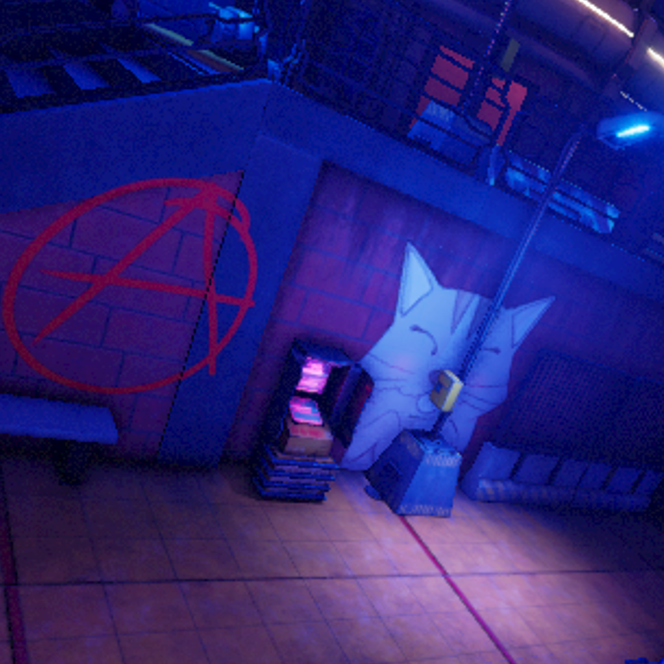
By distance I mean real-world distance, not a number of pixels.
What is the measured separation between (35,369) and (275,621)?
3740 mm

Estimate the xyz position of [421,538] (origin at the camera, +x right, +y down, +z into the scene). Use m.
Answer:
(1.27, 2.96, 9.57)

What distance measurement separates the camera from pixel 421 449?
10.0 meters

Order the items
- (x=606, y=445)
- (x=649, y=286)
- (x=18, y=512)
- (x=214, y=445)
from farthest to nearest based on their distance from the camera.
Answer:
(x=606, y=445)
(x=649, y=286)
(x=214, y=445)
(x=18, y=512)

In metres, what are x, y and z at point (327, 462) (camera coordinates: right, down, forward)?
(-0.03, 1.78, 9.38)

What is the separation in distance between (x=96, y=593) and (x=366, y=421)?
487cm

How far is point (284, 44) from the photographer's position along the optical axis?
24677mm

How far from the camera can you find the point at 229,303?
8.71 meters

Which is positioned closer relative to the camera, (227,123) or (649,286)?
(227,123)

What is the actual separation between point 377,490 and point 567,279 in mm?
4501

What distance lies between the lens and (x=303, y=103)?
8.13m

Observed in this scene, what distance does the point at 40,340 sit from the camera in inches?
321

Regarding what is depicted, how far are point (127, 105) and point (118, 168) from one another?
0.59 m

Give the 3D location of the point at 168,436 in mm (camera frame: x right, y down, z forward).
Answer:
(-1961, 1365, 9109)

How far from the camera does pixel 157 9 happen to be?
84.2 ft

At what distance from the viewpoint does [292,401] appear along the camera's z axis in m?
9.50

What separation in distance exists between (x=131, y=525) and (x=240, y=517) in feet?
4.34

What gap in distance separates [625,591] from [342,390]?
568 centimetres

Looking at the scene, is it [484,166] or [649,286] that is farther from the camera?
[649,286]

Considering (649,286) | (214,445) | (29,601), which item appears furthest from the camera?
(649,286)

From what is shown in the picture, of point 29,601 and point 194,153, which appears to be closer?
point 29,601

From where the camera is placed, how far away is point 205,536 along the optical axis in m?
8.04

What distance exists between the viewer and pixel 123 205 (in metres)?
7.93
